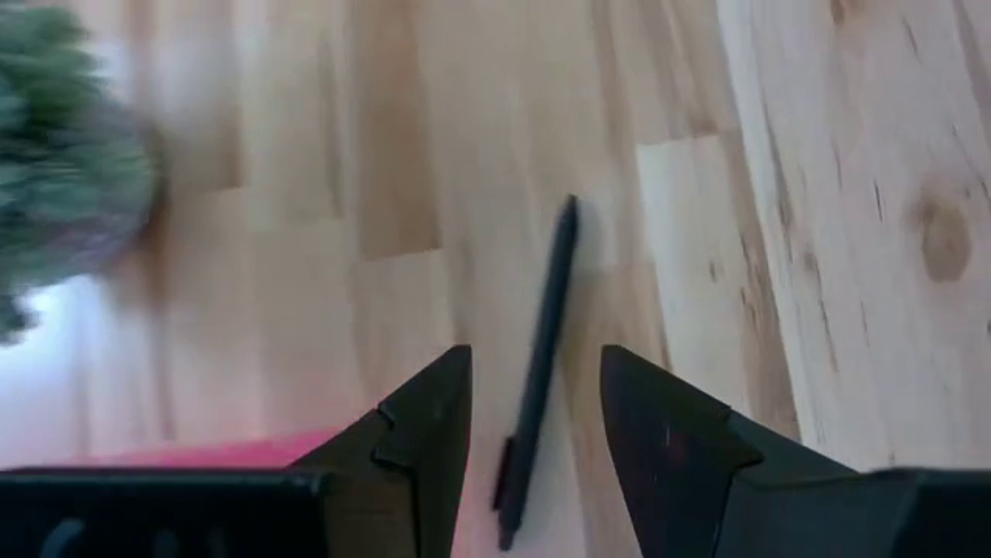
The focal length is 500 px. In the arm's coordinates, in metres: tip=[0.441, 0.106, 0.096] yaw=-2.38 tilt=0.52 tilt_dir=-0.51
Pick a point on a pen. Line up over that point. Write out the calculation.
Pen: pixel (542, 349)
Going straight down, the gripper lands at: (564, 364)
Gap right in the image: about -0.009 m
Gap up in the image: about 0.007 m
Image right, in the arm's axes = (cos(yaw), sin(yaw)) = (cos(-2.38), sin(-2.38)) = (-0.724, -0.690)
Image up, in the arm's axes = (-sin(yaw), cos(yaw)) = (0.690, -0.724)
Move = gap right * image right + gap up * image up = -0.009 * (-0.724, -0.690) + 0.007 * (0.690, -0.724) = (0.011, 0.001) m
Goal = tip + move = (0.441, 0.106) + (0.011, 0.001) = (0.452, 0.107) m
Length of the move = sqrt(0.011^2 + 0.001^2) = 0.011 m
Lined up already (within 0.02 m)? 0.011 < 0.02, so yes
